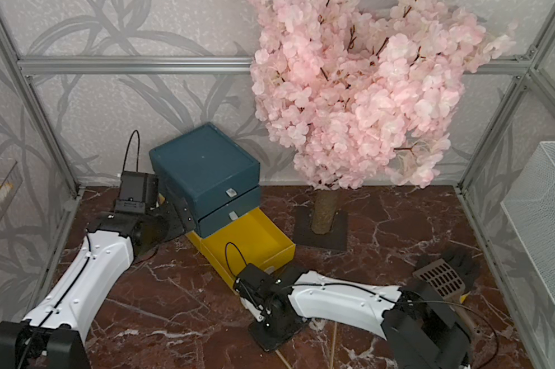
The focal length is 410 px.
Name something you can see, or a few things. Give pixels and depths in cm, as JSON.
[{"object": "pink blossom artificial tree", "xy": [359, 101], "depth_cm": 63.6}, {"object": "beige slotted scoop", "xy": [441, 282], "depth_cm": 98.0}, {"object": "teal drawer cabinet", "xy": [220, 177], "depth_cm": 93.5}]
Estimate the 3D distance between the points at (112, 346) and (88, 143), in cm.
57.1
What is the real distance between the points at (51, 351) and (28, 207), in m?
0.733
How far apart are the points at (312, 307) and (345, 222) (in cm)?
54.7
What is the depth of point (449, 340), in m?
0.537
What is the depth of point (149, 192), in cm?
69.8
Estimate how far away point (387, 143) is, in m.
0.707
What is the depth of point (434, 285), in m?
0.977
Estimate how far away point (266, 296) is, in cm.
69.9
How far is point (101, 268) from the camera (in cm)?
54.5
